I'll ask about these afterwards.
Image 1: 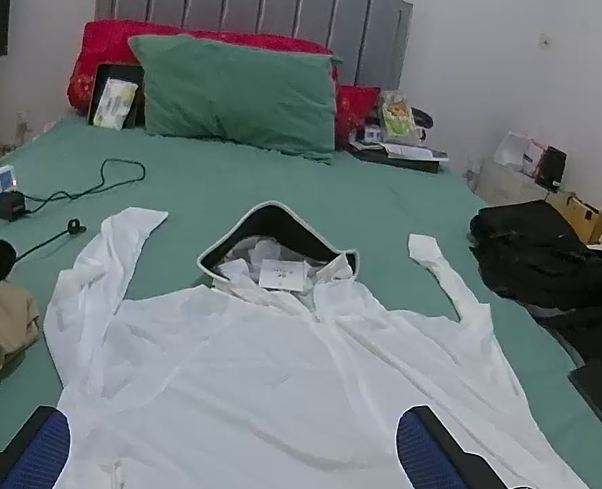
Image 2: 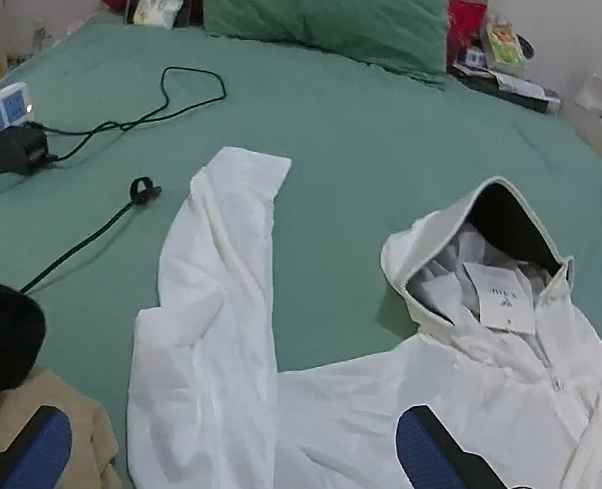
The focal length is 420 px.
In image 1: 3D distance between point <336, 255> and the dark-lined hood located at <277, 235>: 4 inches
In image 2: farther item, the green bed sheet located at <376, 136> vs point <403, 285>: The green bed sheet located at <376, 136>
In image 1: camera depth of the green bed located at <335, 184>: 44 inches
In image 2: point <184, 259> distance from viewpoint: 13 inches
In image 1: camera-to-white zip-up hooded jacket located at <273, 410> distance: 15 inches
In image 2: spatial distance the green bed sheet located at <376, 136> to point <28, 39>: 63 inches
